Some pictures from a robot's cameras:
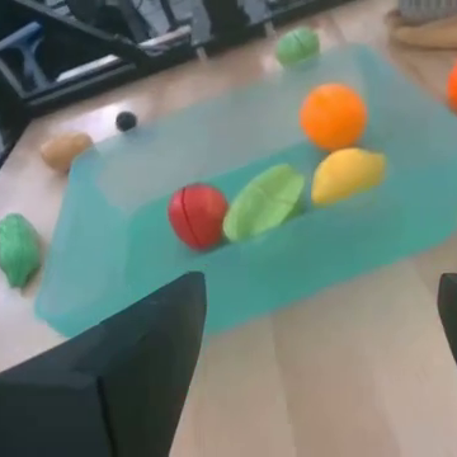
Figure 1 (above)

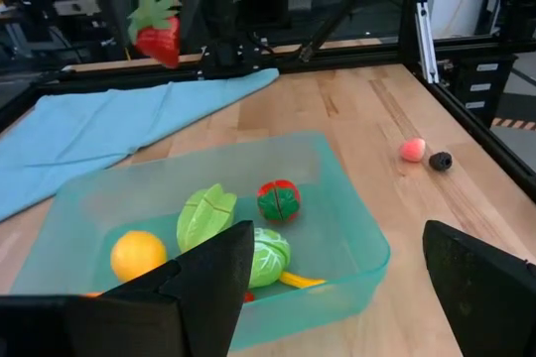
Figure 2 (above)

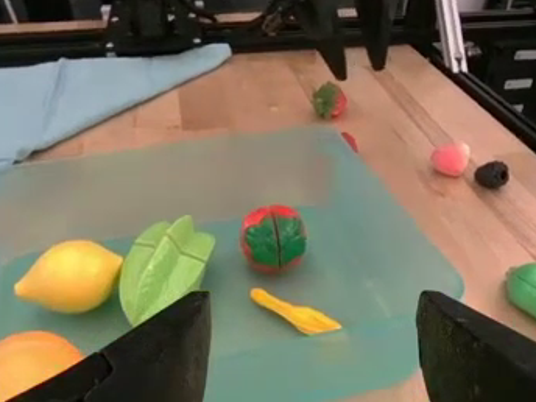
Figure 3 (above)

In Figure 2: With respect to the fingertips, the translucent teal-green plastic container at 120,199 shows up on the left side of the frame.
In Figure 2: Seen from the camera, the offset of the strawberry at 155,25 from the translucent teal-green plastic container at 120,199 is 9.3 centimetres right, 12.1 centimetres up and 11.8 centimetres back.
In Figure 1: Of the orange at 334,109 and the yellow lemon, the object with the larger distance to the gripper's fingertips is the orange.
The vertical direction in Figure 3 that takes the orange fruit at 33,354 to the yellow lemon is up.
